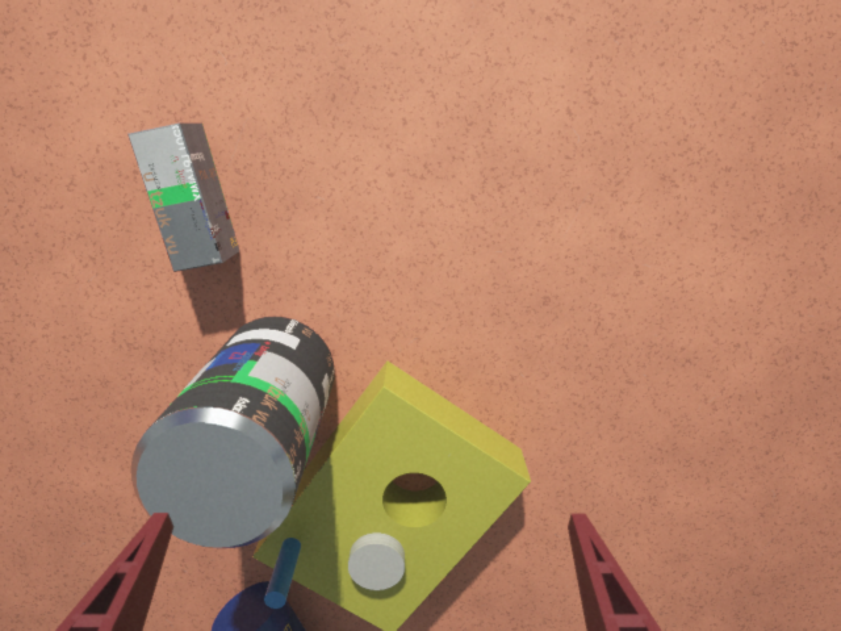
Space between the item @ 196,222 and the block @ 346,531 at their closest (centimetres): 10.5
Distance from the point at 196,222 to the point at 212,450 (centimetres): 12.1
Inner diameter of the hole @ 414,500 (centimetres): 3.7
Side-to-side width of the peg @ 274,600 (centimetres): 1.1
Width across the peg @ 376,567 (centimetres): 3.3
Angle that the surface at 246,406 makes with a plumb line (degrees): 0
